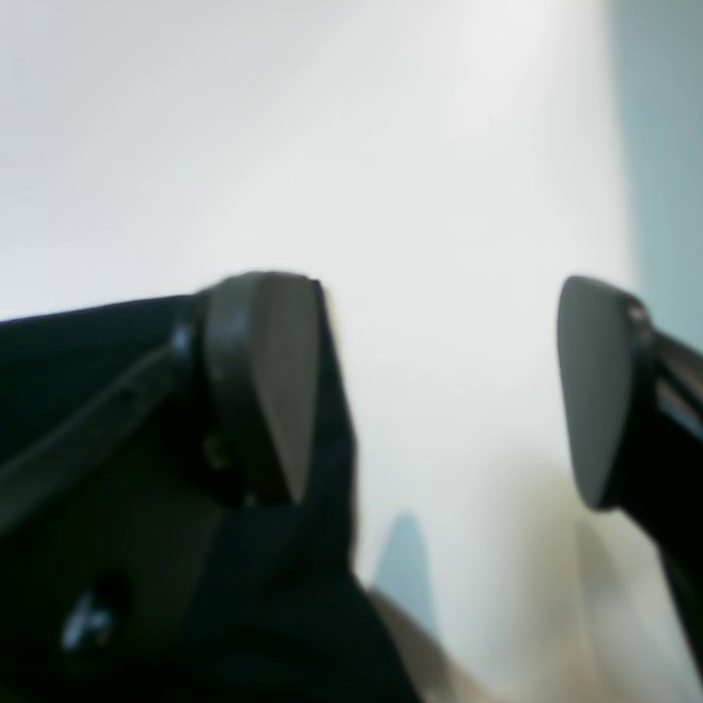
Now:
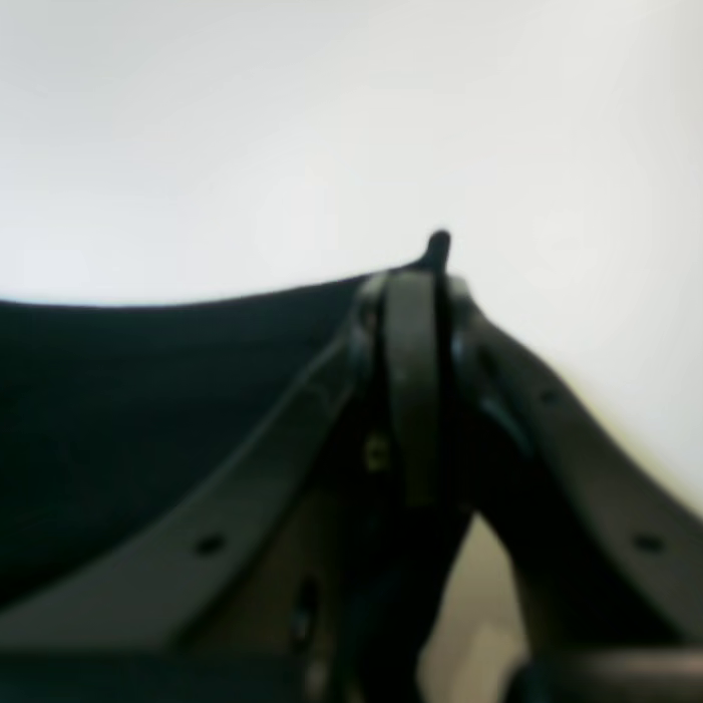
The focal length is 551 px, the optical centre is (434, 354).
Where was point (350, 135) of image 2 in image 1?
[300, 172]
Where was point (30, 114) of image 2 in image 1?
[33, 174]
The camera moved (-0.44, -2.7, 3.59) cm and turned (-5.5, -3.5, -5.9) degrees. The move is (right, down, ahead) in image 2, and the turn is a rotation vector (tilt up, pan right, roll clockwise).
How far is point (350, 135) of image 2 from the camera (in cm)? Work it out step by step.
Match in image 1: (300, 172)
Lens distortion: small
Corrected for the turn = (300, 172) rotated by (5.5, 3.5, 5.9) degrees = (353, 102)
Disparity in y = 102 − 135 = -33 px
Pixels from centre = 102 − 354 = -252 px
Depth = (focal length × move down − pixels from centre × move ahead) ÷ disparity = (551 × (-2.7) − (-252) × 3.59) ÷ (-33) = (-1487.7 − (-904.68)) ÷ (-33) = -583.02 ÷ (-33) = 17.7 cm
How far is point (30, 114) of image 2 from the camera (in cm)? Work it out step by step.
Match in image 1: (33, 174)
Lens distortion: small
Corrected for the turn = (33, 174) rotated by (5.5, 3.5, 5.9) degrees = (91, 83)
Disparity in x = 91 − 30 = 61 px
Pixels from centre = 91 − 434 = -343 px
Depth = (focal length × move right − pixels from centre × move ahead) ÷ disparity = (551 × (-0.44) − (-343) × 3.59) ÷ 61 = (-242.44 − (-1231.37)) ÷ 61 = 988.93 ÷ 61 = 16.2 cm
